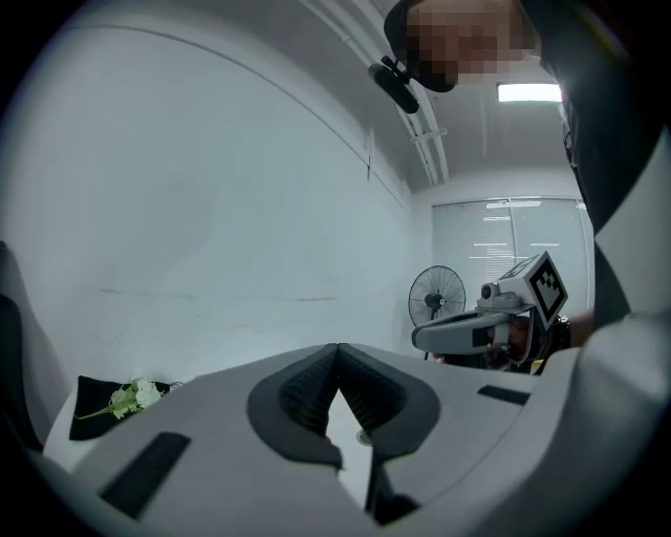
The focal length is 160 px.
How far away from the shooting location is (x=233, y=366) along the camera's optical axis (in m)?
0.493

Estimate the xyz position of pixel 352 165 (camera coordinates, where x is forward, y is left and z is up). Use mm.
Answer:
(1081, -126, 786)

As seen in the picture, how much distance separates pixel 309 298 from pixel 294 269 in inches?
6.92

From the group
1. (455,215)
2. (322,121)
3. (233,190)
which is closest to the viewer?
(233,190)

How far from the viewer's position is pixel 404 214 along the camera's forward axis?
1893 millimetres

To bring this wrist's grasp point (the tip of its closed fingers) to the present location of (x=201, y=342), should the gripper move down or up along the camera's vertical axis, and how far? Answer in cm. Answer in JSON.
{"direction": "down", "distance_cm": 20.6}

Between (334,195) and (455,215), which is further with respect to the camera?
(455,215)

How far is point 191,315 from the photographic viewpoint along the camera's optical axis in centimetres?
40.5

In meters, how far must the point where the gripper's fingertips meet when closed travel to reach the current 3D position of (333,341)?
0.904

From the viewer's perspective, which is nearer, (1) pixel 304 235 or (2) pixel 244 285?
(2) pixel 244 285

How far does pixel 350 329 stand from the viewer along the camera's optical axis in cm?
104.7

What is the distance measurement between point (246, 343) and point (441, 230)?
8.030 feet

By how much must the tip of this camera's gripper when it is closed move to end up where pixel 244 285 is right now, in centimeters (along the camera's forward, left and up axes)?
(44.4, 35.7, -1.5)

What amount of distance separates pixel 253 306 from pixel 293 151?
773 mm

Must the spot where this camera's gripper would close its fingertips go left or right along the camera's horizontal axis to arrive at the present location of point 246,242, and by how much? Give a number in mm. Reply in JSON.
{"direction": "left", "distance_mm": 354}

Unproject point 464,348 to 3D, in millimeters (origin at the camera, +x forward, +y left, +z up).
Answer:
(131, -137, -87)

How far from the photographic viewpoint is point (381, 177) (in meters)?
1.434

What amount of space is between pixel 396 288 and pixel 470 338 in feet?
5.333

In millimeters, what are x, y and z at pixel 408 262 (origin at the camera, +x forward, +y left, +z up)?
(1970, -945, 68)

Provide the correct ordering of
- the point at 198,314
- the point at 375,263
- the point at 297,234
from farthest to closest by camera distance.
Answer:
1. the point at 375,263
2. the point at 297,234
3. the point at 198,314

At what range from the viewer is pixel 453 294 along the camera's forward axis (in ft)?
5.085

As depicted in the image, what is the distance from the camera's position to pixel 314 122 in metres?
0.783

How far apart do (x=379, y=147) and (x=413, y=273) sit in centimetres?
165.4

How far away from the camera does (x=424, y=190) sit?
2.139 metres

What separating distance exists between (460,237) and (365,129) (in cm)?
176.1

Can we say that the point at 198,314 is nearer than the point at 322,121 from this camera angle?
Yes

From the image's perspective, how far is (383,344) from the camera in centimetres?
144.7
